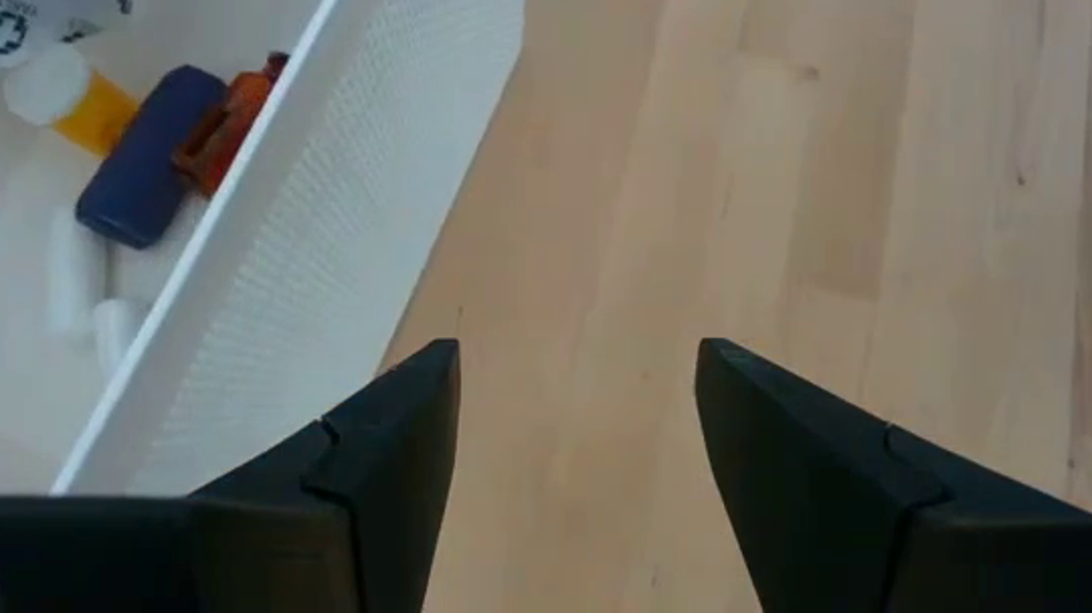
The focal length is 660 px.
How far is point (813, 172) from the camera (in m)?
0.366
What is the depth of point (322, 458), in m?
0.065
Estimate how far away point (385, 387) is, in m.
0.084
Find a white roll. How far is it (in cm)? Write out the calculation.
Pixel: (77, 247)
Endpoints: (50, 272), (107, 274)
Apparent size = √((107 − 50)² + (274 − 272)²) = 57 px
Real size ≈ 3.2 cm
Depth = focal length × real size ÷ apparent size = 660 × 3.2 ÷ 57 = 37.1 cm
